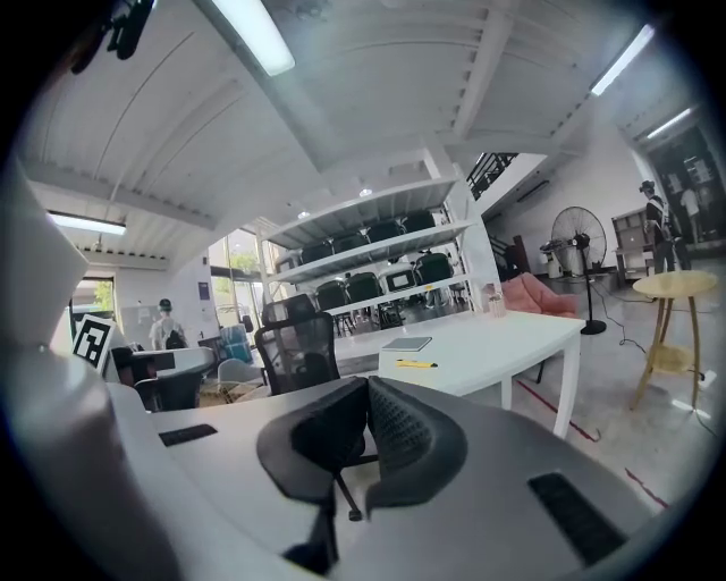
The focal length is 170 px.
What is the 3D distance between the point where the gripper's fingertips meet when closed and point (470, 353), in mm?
663

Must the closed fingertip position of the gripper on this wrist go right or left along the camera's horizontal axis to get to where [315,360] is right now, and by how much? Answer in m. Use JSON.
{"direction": "left", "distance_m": 0.302}

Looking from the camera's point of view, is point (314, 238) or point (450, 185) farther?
point (314, 238)

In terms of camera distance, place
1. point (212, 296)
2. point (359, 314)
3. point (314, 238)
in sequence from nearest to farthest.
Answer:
1. point (314, 238)
2. point (212, 296)
3. point (359, 314)

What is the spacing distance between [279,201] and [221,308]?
411.9 centimetres

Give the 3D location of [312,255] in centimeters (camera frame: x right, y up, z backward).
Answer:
(-50.3, 37.5, -164.2)

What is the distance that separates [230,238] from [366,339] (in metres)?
6.488

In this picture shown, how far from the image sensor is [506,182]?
124.28 inches

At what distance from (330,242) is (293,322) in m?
0.894

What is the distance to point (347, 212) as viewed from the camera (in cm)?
159.8

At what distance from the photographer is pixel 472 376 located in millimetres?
445

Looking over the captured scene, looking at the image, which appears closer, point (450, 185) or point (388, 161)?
point (450, 185)

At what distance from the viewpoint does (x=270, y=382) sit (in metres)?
0.976

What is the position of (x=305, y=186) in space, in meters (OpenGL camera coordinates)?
(-0.837, 1.557, -2.198)

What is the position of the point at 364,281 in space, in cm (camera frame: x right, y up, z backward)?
(1.2, 10.8, -157.2)

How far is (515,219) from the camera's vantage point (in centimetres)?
394.3

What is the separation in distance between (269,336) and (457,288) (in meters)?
4.492

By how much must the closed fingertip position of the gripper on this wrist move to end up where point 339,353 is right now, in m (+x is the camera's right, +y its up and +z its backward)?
(-0.216, -0.509, -1.458)

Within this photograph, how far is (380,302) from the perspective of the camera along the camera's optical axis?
139.4cm

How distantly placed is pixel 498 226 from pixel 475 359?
253.62 inches

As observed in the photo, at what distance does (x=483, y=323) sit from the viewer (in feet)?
2.785

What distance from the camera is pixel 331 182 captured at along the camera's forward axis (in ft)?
7.092

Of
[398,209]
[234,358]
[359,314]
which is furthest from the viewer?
[359,314]

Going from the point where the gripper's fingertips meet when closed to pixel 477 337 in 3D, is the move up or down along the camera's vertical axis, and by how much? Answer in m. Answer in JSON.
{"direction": "down", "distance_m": 0.152}

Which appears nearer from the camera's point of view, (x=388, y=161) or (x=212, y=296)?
(x=388, y=161)

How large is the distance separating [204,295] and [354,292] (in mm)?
4890

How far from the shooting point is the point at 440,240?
1728mm
